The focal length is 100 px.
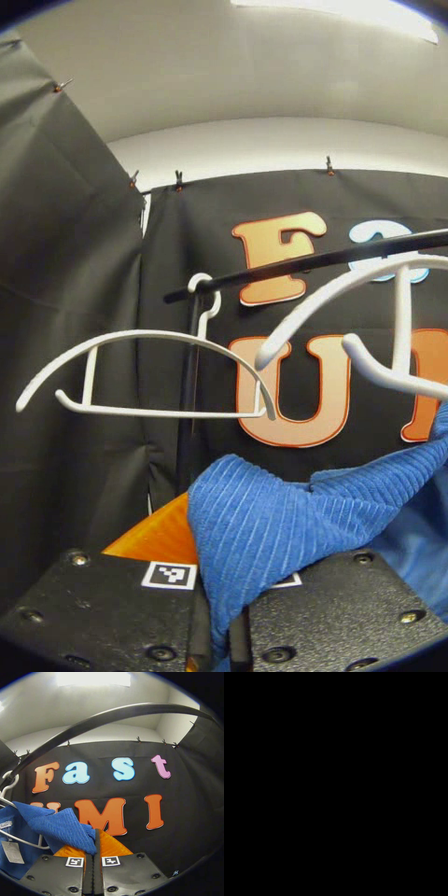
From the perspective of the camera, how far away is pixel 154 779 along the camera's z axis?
977 mm

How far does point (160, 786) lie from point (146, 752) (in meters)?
0.528

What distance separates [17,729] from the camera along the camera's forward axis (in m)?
1.207

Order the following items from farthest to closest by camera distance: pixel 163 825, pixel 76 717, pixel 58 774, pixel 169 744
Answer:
pixel 76 717 → pixel 169 744 → pixel 58 774 → pixel 163 825

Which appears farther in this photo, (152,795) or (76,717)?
(76,717)

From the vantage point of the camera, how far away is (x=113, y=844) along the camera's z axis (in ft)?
0.312

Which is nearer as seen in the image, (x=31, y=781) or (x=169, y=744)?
(x=31, y=781)

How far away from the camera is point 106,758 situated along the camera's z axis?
3.497 ft

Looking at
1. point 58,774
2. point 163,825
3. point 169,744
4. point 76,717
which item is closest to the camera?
point 163,825

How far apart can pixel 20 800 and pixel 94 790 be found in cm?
86.4

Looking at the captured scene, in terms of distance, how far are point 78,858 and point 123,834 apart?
760mm

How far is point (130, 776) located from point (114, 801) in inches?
12.47

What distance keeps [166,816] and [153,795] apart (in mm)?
267

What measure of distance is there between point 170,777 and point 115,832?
872 millimetres

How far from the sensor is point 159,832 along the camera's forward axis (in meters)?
0.722

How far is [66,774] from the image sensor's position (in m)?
0.942

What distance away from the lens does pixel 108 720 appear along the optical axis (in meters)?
0.113

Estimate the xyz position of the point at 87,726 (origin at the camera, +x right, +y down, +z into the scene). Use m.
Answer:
(-0.029, -0.091, 0.115)

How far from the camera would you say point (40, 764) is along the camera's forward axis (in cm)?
99.5

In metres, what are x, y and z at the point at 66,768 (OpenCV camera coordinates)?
(-0.474, -0.188, 0.977)

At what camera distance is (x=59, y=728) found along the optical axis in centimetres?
170.1

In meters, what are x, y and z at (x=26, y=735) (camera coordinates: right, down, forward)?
(-2.089, -1.481, 1.570)

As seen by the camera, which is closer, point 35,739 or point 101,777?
point 101,777
